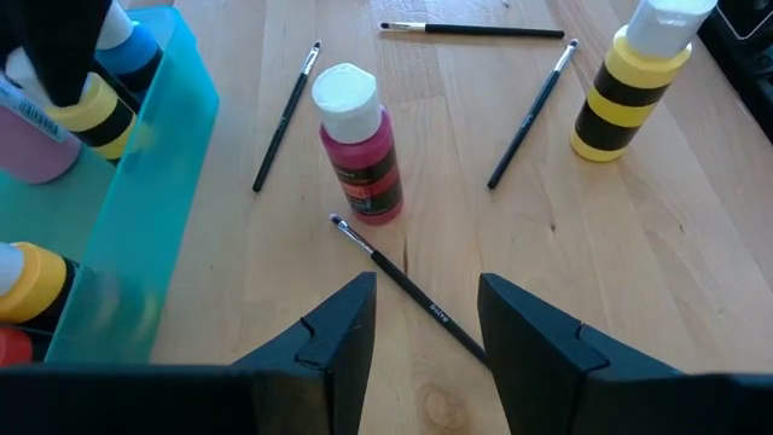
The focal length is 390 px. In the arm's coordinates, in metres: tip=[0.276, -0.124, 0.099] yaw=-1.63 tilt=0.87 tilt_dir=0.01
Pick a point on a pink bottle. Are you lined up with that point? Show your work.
Pink bottle: pixel (355, 131)
Going straight down, the gripper lands at: (428, 359)
Offset right in the image: about -0.026 m
Offset up in the image: about 0.078 m
Image right, in the arm's axes = (cos(yaw), sin(yaw)) = (cos(-1.63), sin(-1.63)) = (-0.059, -0.998)
Image up, in the arm's axes = (-sin(yaw), cos(yaw)) = (0.998, -0.059)
Move = offset right * image right + offset up * image up = -0.026 * (-0.059, -0.998) + 0.078 * (0.998, -0.059) = (0.079, 0.021) m
New position = tip + move = (0.276, -0.124) + (0.079, 0.021) = (0.355, -0.103) m
Distance to move = sqrt(0.079^2 + 0.021^2) = 0.082 m
Lined up (within 0.02 m)? 0.082 >= 0.02, so no
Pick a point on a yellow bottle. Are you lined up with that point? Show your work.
Yellow bottle: pixel (647, 54)
Going straight down, the gripper lands at: (428, 359)
Offset right in the image: about 0.106 m
Offset up in the image: about 0.114 m
Image right, in the arm's axes = (cos(yaw), sin(yaw)) = (cos(-1.63), sin(-1.63)) = (-0.059, -0.998)
Image up, in the arm's axes = (-sin(yaw), cos(yaw)) = (0.998, -0.059)
Move = offset right * image right + offset up * image up = 0.106 * (-0.059, -0.998) + 0.114 * (0.998, -0.059) = (0.108, -0.113) m
New position = tip + move = (0.276, -0.124) + (0.108, -0.113) = (0.384, -0.237) m
Distance to move = sqrt(0.108^2 + (-0.113)^2) = 0.156 m
Lined up (within 0.02 m)? 0.156 >= 0.02, so no
